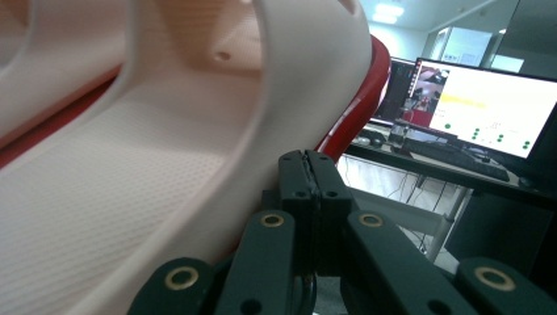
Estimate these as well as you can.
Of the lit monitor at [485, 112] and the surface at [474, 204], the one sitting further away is the surface at [474, 204].
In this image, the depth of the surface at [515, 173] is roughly 1.32 metres.
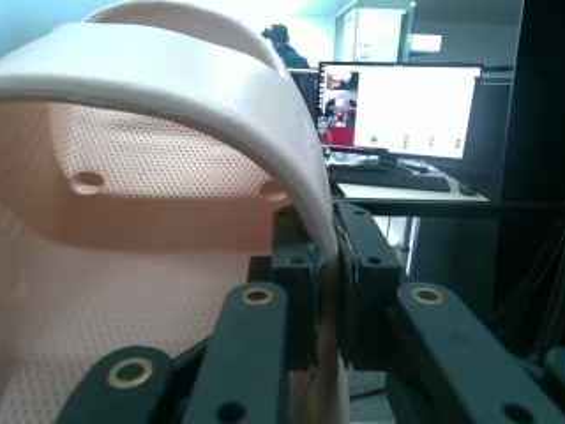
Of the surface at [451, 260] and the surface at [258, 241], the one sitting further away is the surface at [451, 260].
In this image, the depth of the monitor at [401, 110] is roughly 1.51 metres.
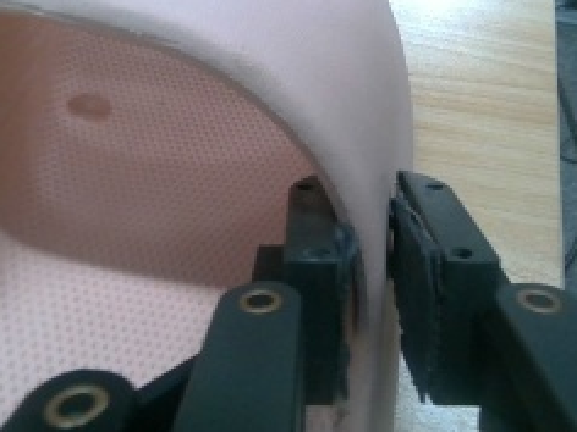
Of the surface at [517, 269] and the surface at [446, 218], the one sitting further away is the surface at [517, 269].
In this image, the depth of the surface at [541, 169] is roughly 0.16 metres.
